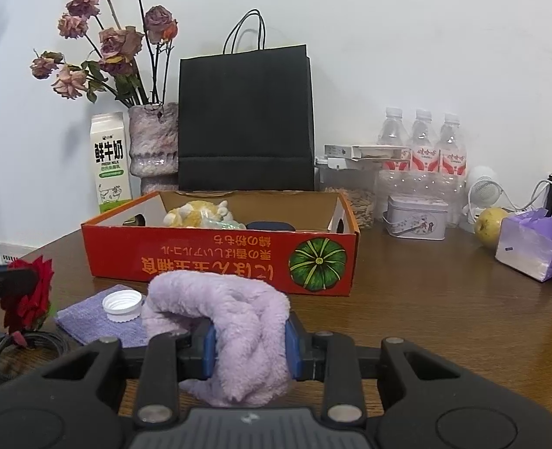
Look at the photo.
the dark brown wooden desk at 446,312 depth estimate ... 297 millimeters
farther object (the surface at 236,104 | the surface at 48,427) ... the surface at 236,104
shallower of the surface at 364,288 and the surface at 42,232 ... the surface at 364,288
the surface at 416,80 vs the surface at 233,239 nearer ... the surface at 233,239
the dark brown wooden desk at 446,312 → the surface at 236,104 length ... 474 millimeters
camera range to the surface at 430,54 ... 551 millimeters
